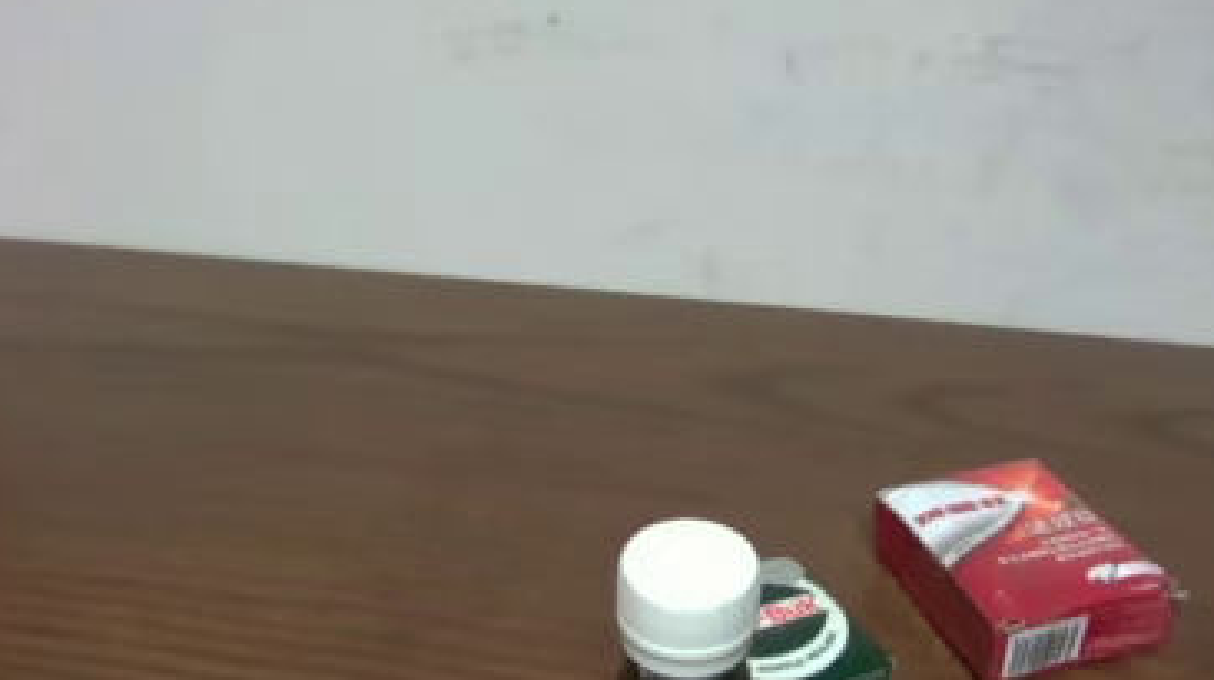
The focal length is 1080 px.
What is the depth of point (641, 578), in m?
0.214
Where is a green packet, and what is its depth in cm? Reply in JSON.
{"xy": [817, 665], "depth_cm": 32.4}
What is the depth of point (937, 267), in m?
0.593
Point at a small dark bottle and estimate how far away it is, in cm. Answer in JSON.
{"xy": [684, 575], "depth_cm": 21.5}
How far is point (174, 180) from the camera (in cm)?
60.4
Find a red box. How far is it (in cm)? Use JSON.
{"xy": [1039, 588], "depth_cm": 35.2}
